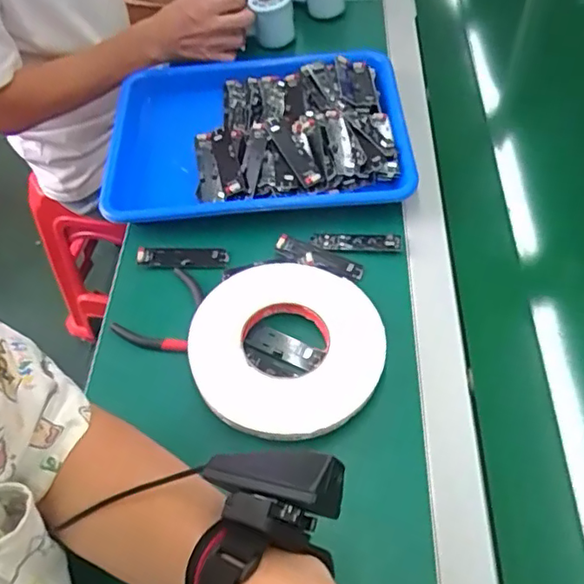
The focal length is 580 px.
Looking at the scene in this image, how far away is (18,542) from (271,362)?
0.798ft

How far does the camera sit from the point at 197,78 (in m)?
0.730

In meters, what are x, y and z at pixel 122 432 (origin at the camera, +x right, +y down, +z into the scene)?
(-0.117, 0.097, 0.401)

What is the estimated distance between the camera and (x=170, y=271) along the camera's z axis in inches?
23.23

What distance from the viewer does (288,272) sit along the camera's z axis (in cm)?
55.9

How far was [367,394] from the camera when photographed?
49.0 cm

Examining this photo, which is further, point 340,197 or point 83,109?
point 83,109

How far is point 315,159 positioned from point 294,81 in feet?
0.462

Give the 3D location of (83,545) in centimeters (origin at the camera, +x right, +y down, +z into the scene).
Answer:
(-13.4, 16.3, 37.4)

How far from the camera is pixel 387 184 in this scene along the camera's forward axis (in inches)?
24.05

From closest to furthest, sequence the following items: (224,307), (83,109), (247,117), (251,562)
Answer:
(251,562) < (224,307) < (247,117) < (83,109)

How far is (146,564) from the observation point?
0.340 metres

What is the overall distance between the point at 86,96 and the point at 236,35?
0.215 metres

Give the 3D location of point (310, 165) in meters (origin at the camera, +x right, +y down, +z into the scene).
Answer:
(0.019, -0.131, 0.602)

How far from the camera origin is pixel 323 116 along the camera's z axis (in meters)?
0.653

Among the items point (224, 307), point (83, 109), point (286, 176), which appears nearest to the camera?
point (224, 307)

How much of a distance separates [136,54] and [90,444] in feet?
1.795

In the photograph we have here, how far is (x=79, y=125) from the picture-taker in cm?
82.8

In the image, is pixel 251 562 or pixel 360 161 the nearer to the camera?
pixel 251 562

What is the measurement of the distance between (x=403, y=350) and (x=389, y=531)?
0.511 feet

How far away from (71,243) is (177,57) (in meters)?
0.509

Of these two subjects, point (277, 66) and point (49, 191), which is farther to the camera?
point (49, 191)

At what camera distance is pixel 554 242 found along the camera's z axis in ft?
3.848
